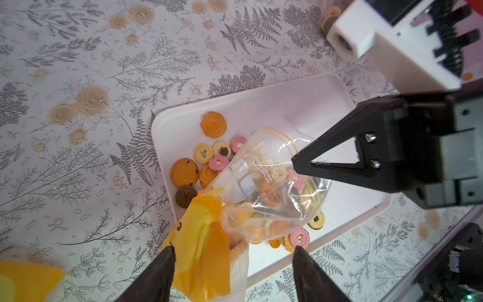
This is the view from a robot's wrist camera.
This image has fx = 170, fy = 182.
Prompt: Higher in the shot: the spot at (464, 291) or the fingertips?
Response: The fingertips.

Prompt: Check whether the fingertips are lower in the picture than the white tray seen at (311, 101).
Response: Yes.

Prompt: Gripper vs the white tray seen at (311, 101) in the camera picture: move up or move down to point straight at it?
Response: Up.

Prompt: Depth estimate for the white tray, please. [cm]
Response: 33.1 cm.

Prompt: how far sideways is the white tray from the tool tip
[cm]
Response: Right by 14.8 cm.

